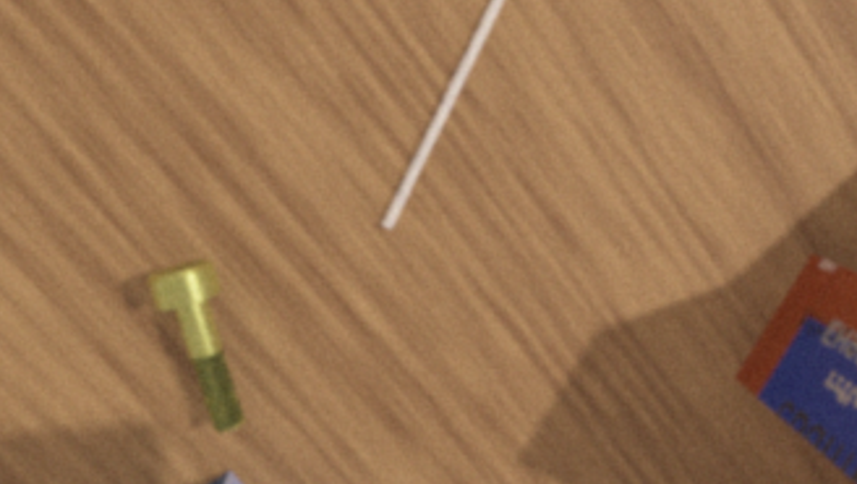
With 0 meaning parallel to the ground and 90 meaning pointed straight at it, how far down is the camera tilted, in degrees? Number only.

79

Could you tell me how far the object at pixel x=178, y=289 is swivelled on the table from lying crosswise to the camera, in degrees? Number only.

76

